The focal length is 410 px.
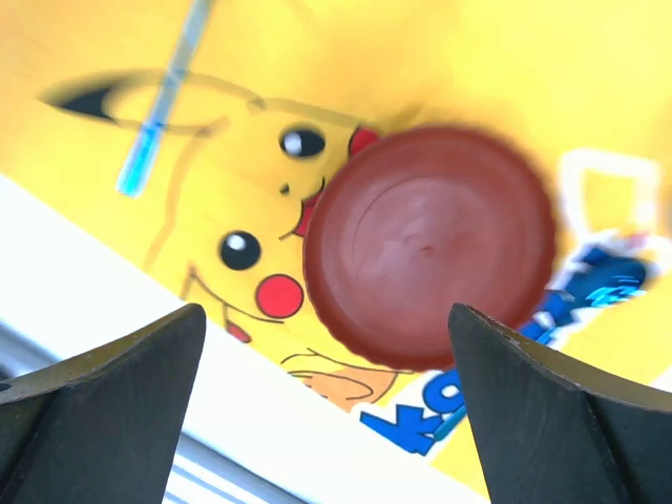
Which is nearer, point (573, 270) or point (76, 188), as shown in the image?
point (76, 188)

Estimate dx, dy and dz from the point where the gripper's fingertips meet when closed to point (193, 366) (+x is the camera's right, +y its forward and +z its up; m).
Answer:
(-0.044, -0.012, -0.017)

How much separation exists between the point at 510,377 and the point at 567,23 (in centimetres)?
24.5

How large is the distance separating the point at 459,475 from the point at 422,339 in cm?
14.4

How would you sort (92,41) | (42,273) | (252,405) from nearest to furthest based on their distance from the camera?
(92,41) < (42,273) < (252,405)

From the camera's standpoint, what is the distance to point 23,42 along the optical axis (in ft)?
0.801

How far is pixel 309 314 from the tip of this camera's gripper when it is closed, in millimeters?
159

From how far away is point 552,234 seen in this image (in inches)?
11.27

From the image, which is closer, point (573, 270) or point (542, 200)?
point (542, 200)

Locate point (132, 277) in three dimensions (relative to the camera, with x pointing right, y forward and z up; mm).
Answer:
(-146, 295, -16)

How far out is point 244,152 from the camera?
0.877 feet

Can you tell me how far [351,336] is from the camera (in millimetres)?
308

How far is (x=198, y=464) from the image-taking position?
1.157 ft

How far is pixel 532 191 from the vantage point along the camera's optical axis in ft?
0.906

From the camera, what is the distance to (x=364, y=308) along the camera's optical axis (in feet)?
0.992

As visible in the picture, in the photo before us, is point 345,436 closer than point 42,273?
No

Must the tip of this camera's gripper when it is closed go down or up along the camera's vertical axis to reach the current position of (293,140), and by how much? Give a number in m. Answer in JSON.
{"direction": "up", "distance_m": 0.094}

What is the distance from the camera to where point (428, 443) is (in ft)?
1.143

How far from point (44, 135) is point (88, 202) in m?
0.048

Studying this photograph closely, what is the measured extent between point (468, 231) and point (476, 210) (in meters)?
0.015

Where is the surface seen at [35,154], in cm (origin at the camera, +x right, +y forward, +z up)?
(-19.6, 26.5, 6.6)

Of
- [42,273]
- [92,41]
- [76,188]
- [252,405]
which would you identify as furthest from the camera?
[252,405]

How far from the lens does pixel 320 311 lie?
0.976 feet

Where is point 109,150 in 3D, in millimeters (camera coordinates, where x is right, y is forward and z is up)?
(-147, 265, 68)

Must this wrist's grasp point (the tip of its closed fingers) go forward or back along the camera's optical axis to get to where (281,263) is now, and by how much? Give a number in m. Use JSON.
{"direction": "forward", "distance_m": 0.143}

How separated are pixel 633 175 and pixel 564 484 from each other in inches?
10.76

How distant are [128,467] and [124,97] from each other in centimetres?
23.5
